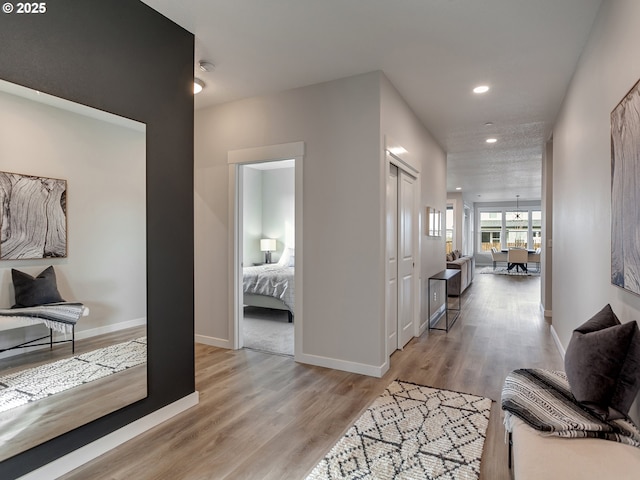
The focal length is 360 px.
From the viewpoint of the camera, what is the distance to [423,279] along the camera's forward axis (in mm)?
4715

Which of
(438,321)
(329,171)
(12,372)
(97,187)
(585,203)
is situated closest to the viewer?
(12,372)

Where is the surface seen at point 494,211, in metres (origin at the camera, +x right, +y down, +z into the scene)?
(7.08, -1.16, 14.79)

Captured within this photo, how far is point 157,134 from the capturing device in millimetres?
2342

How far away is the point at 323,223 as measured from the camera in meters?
3.42

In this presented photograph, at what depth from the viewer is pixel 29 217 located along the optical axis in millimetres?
1746

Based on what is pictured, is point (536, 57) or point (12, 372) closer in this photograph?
point (12, 372)

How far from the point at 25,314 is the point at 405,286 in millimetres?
3353

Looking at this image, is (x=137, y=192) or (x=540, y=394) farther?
(x=137, y=192)

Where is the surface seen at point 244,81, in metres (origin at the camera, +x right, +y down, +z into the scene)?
(-0.70, -1.48, 3.39)

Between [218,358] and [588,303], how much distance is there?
3.18 m

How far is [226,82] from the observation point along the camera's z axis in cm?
342

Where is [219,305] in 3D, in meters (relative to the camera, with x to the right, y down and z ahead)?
(-1.09, 0.71, 3.94)

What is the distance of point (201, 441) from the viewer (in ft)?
7.06

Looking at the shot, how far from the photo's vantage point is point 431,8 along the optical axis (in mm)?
2299

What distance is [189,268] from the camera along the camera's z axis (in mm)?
2582

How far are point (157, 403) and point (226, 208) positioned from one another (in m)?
2.07

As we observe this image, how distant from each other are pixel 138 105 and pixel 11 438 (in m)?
1.84

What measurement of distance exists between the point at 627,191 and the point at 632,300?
52cm

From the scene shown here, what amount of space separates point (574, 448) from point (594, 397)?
0.30m

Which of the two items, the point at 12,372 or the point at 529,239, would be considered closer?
the point at 12,372

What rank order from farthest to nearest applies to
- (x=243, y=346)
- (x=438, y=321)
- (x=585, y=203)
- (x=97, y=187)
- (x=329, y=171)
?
(x=438, y=321) > (x=243, y=346) > (x=329, y=171) > (x=585, y=203) > (x=97, y=187)

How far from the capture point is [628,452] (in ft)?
4.35
